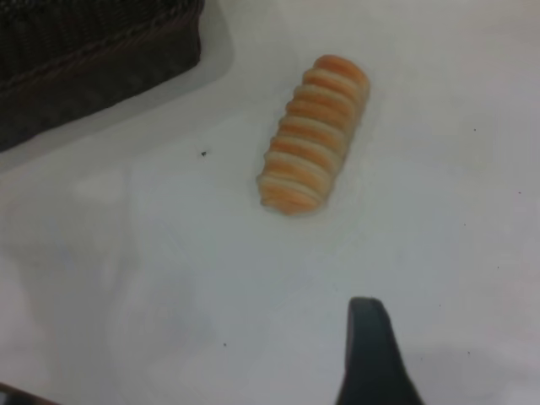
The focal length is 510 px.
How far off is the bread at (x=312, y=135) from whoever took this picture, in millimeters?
426 mm.

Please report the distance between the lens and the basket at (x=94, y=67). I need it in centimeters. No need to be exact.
43 cm.

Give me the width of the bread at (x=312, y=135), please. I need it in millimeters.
65 mm.

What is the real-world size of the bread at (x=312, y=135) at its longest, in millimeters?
144 mm.

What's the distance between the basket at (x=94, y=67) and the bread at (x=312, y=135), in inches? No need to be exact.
7 in.

